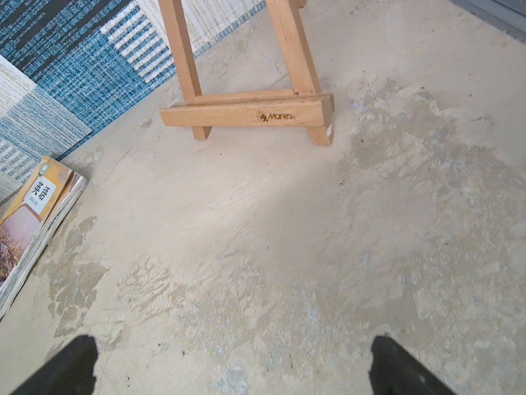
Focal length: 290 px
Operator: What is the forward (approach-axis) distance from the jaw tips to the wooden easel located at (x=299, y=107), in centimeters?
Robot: around 17.8 centimeters
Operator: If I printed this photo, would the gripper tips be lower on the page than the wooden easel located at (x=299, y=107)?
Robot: yes
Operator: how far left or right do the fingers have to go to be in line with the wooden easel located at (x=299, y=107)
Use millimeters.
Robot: right by 52 millimeters
